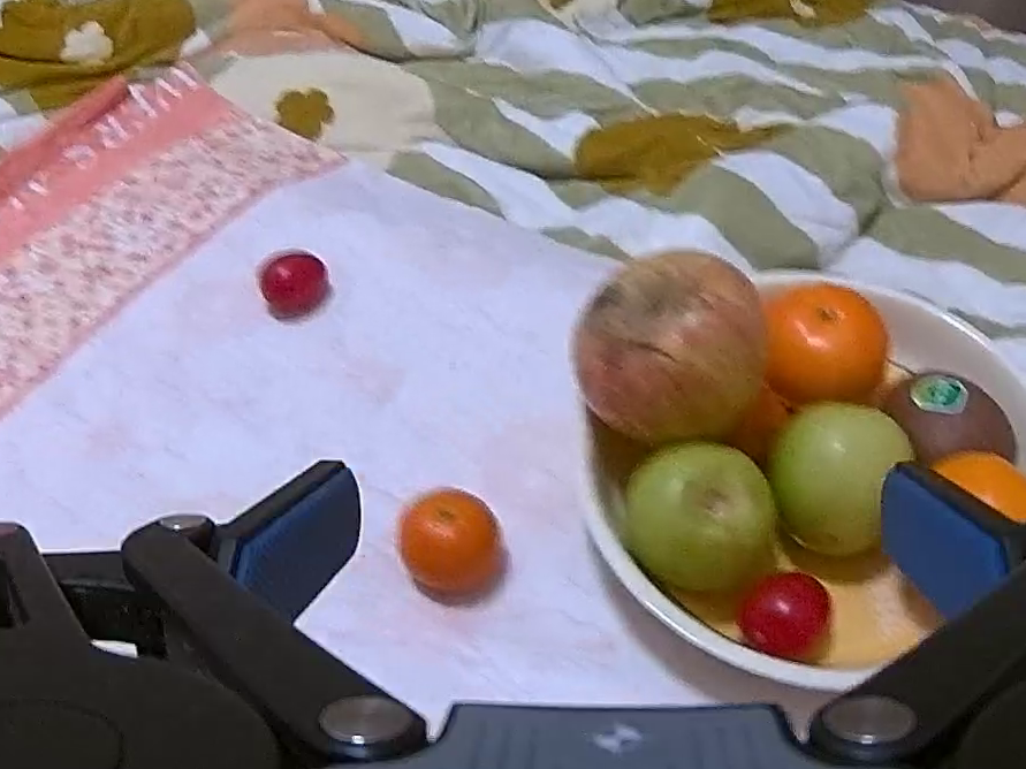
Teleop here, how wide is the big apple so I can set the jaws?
6.8 cm.
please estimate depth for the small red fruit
26.2 cm.
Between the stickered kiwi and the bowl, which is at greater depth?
The stickered kiwi.
